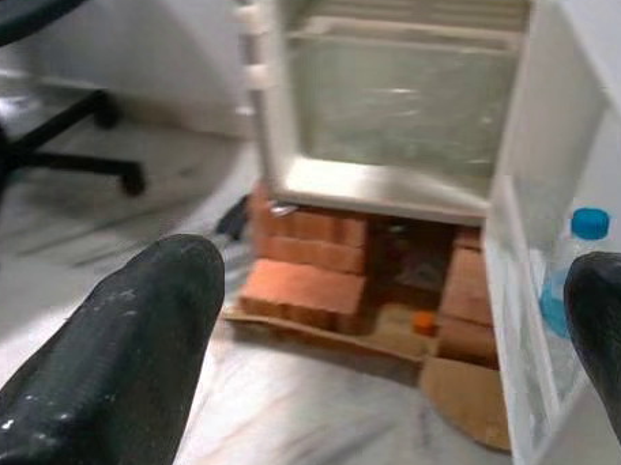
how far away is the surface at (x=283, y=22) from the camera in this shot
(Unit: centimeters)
79.5cm
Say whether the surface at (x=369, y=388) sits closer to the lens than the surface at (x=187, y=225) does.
Yes
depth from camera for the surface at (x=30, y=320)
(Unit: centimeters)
104.2cm
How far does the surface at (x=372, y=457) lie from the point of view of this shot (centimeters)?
82.7cm
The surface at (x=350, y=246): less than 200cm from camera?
Yes
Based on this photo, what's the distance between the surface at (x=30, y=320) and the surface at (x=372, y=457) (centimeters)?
66.4cm
